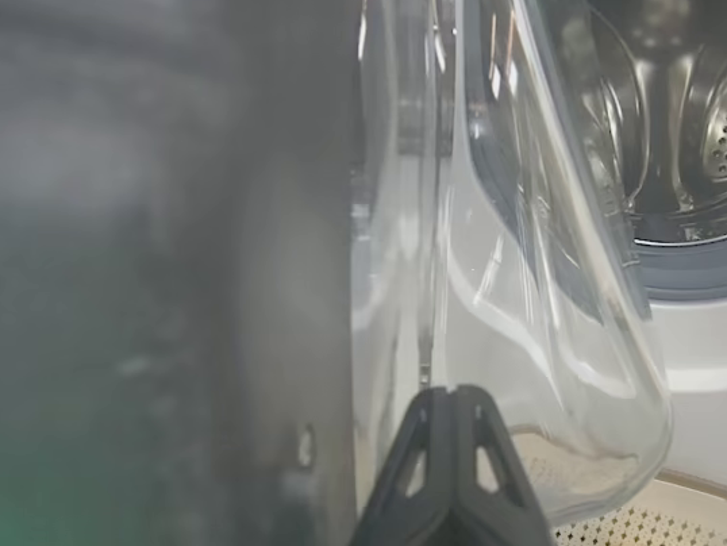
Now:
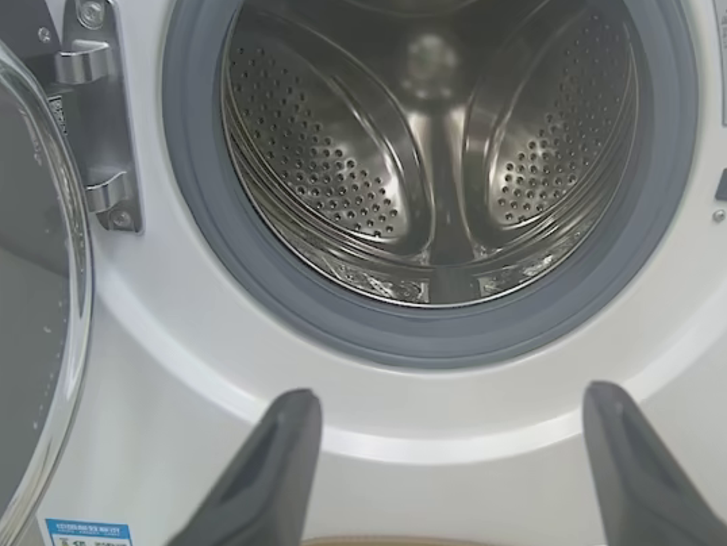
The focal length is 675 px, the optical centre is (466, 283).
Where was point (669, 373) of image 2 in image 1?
out of view
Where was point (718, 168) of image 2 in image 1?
out of view
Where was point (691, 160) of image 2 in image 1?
out of view
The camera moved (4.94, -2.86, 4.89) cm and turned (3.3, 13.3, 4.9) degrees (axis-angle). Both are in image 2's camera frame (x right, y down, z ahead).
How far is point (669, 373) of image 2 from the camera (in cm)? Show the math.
Same point in image 1: out of view, so can't triangulate
Estimated depth ≈ 49.6 cm
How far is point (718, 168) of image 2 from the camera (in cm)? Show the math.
Same point in image 1: out of view, so can't triangulate
Estimated depth ≈ 43.3 cm
